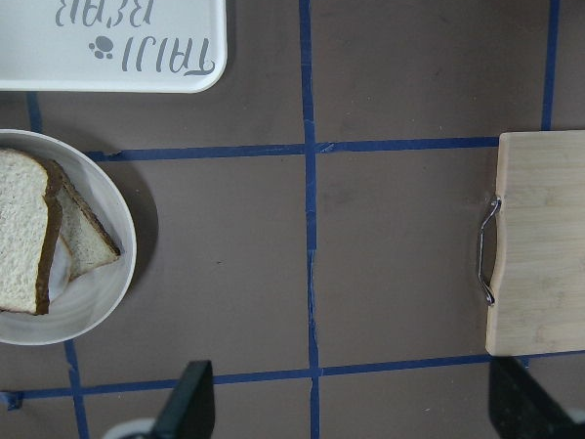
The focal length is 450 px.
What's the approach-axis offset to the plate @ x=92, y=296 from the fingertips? Something like 26.7 cm.
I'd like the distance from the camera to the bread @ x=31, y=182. The camera is 38.1 cm from the bread @ x=31, y=182.
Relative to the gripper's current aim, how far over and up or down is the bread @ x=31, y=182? 25.1 cm left and 5.1 cm up, then it's aligned.
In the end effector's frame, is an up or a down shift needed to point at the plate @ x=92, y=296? In the gripper's own frame, the vertical direction toward the plate @ x=92, y=296 is down.
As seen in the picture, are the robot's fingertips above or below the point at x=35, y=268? The robot's fingertips appear below the point at x=35, y=268 in the picture.
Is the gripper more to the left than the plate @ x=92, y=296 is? no
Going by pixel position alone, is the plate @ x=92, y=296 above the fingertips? Yes.
